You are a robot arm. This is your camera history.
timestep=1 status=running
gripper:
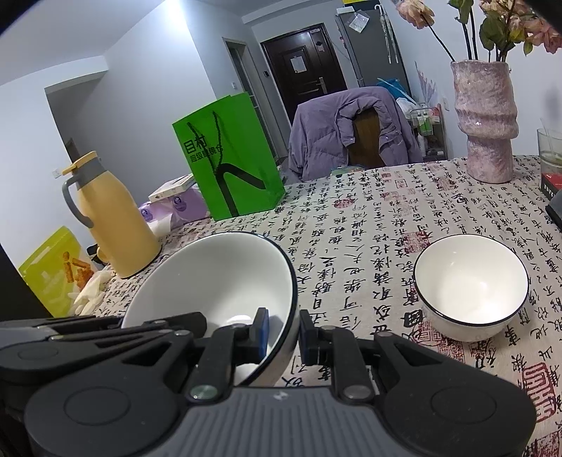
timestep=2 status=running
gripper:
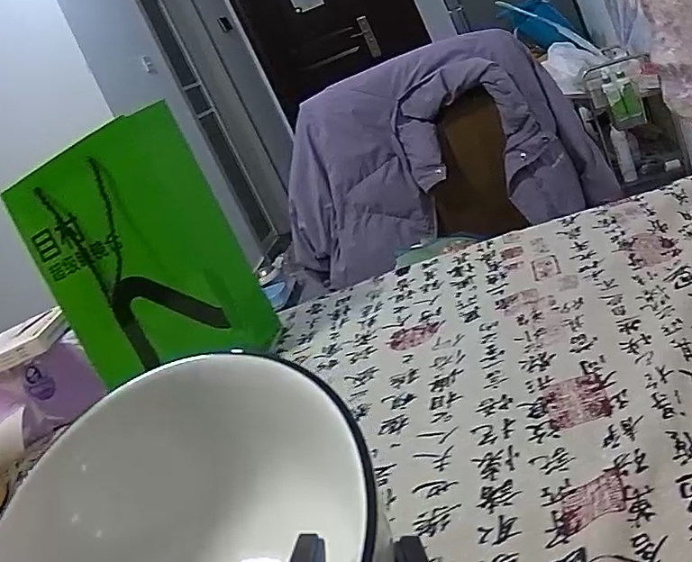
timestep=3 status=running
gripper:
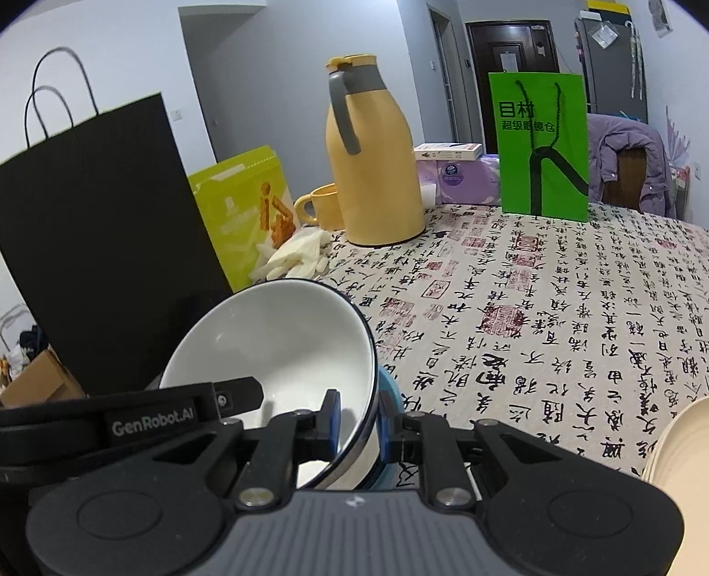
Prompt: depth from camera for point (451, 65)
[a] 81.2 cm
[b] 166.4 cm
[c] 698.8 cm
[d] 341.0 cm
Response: [d] 341.0 cm

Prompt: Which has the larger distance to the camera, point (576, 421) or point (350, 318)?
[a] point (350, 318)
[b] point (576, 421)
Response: [b] point (576, 421)

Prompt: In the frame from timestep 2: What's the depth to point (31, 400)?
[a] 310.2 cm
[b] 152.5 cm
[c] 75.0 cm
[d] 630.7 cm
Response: [c] 75.0 cm

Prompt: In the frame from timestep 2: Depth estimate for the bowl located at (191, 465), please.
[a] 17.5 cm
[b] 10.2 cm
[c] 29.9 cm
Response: [a] 17.5 cm

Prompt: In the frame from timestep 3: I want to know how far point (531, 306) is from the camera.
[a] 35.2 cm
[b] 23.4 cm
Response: [a] 35.2 cm

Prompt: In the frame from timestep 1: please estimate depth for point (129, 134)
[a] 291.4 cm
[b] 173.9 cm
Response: [a] 291.4 cm

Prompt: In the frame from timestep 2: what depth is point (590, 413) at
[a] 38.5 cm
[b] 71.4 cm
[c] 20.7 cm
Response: [a] 38.5 cm

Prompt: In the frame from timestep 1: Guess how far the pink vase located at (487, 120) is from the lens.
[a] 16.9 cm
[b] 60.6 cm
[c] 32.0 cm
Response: [c] 32.0 cm

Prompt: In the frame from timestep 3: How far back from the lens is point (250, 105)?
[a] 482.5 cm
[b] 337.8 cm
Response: [b] 337.8 cm

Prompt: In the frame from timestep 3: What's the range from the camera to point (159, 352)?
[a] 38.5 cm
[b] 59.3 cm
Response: [a] 38.5 cm

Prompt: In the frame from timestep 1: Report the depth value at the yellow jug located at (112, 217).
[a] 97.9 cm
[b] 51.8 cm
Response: [b] 51.8 cm

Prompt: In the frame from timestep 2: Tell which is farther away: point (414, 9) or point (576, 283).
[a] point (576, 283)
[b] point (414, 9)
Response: [b] point (414, 9)

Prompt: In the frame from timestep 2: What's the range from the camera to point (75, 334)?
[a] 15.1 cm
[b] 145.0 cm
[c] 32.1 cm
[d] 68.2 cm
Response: [d] 68.2 cm

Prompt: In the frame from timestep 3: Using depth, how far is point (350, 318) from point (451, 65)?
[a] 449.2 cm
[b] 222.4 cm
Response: [a] 449.2 cm

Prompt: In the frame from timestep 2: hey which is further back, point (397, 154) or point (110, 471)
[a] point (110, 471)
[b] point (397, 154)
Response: [b] point (397, 154)

